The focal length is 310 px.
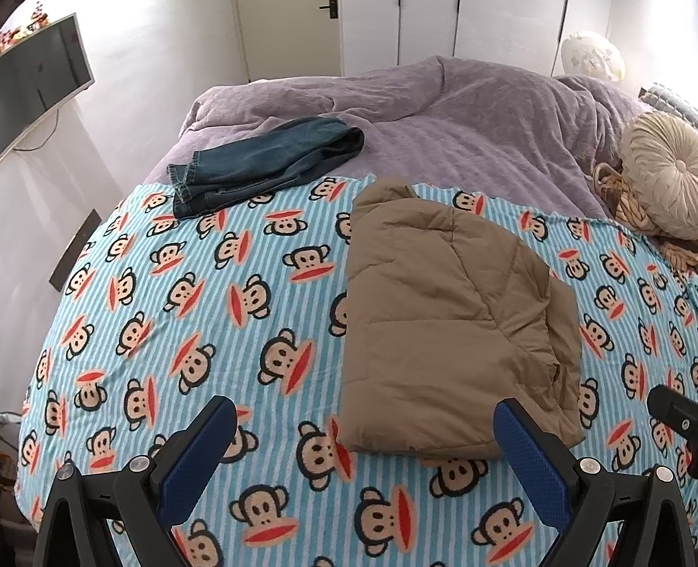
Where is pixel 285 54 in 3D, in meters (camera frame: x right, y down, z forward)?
(-0.554, -1.947, 2.021)

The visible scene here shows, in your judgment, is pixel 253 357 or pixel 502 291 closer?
pixel 502 291

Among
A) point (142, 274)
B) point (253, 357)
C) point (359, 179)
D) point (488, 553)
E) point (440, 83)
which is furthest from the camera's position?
point (440, 83)

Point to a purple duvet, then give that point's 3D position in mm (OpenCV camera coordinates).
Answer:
(460, 119), at (332, -508, 800)

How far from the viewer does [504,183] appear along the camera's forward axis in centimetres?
62.9

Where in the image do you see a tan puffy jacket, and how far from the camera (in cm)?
(450, 319), 29.0 cm

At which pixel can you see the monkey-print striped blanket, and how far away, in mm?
[201,319], 413 mm

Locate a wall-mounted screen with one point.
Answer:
(17, 94)

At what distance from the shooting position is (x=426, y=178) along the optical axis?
62.1 centimetres

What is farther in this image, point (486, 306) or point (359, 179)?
point (359, 179)

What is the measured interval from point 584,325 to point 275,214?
1.890 ft

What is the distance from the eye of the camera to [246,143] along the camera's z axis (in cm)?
67.5

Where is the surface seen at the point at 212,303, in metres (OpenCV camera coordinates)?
(-0.203, 0.027, 0.426)

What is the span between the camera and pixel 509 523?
236 millimetres

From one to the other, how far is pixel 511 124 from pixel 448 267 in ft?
2.250

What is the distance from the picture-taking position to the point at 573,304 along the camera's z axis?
32.5cm

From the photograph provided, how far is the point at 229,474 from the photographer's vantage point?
11.35 inches

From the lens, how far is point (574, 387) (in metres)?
0.267

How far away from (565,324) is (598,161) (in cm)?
74.5

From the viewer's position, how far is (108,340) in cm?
39.2

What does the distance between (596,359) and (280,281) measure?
1.672 feet
